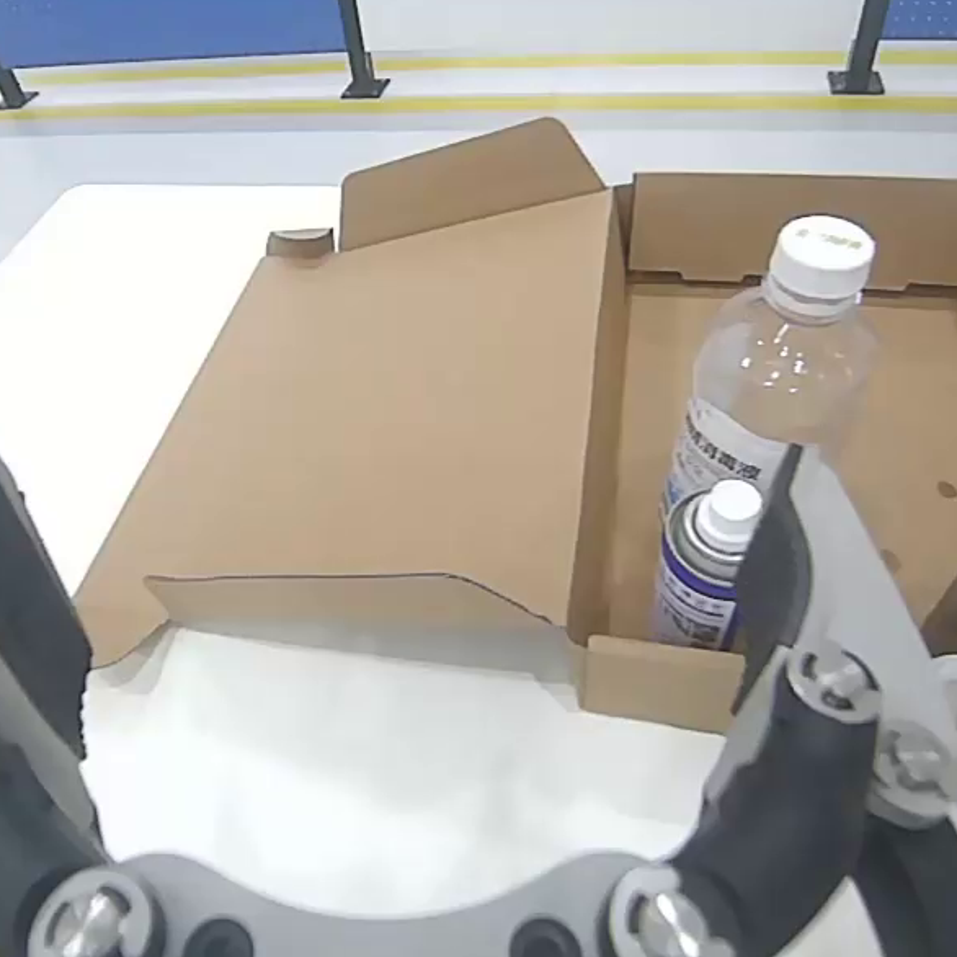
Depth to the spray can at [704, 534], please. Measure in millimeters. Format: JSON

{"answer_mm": 278}

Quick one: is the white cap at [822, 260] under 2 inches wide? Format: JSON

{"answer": true}

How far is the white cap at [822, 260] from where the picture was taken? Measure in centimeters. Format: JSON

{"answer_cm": 25.0}

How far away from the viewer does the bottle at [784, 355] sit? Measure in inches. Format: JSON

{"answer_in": 10.7}

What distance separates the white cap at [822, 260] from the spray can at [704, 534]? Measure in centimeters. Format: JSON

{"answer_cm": 10.1}

